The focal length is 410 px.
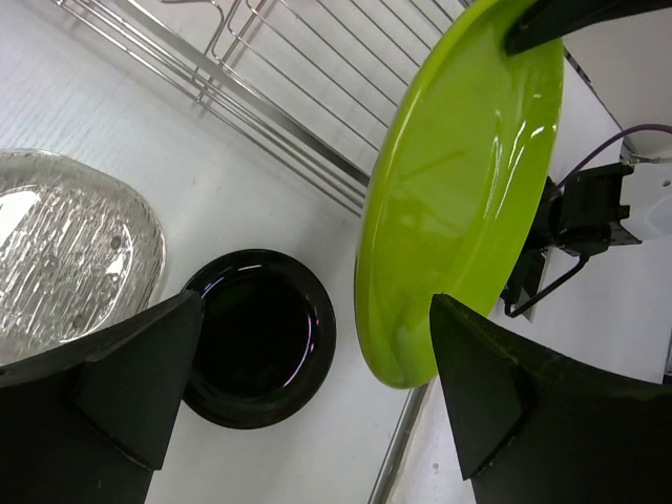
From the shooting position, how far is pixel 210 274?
0.333 metres

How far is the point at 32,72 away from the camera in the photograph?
29.7cm

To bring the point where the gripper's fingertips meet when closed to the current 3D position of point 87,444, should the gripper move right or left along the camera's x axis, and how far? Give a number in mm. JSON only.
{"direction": "left", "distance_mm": 43}

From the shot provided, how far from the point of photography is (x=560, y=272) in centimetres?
59.0

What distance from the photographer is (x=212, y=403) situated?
1.067ft

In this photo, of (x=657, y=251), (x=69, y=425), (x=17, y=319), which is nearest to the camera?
(x=69, y=425)

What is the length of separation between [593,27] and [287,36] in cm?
46.6

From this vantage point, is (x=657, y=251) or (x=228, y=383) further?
(x=657, y=251)

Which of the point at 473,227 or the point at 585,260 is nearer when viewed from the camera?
the point at 473,227

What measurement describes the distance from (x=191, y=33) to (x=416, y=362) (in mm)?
337

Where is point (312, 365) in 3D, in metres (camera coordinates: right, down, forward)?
(-0.014, 0.099, 0.370)

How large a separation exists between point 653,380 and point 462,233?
0.751 meters

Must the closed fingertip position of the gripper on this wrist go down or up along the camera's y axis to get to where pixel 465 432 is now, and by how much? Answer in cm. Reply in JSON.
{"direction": "down", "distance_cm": 3.0}

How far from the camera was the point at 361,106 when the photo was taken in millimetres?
438

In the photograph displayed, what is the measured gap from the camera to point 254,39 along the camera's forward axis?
38.4 cm

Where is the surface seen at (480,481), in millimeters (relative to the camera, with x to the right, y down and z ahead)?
(37, 54, 98)

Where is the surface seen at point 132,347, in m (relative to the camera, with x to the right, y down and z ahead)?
(-0.047, 0.022, 0.099)

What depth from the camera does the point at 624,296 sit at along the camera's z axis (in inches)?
26.64

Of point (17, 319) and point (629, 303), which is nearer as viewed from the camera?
point (17, 319)

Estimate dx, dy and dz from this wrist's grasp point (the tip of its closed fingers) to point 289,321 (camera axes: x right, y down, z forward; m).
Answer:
(-0.029, 0.042, 0.219)

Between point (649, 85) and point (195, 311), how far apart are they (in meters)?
0.762

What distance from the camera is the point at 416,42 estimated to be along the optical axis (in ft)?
1.587

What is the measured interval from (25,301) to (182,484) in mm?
183

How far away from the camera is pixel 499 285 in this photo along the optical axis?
8.56 inches

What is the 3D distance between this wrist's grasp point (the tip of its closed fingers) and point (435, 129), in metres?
0.078

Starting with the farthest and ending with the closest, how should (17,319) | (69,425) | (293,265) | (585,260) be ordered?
(585,260) > (293,265) > (17,319) > (69,425)
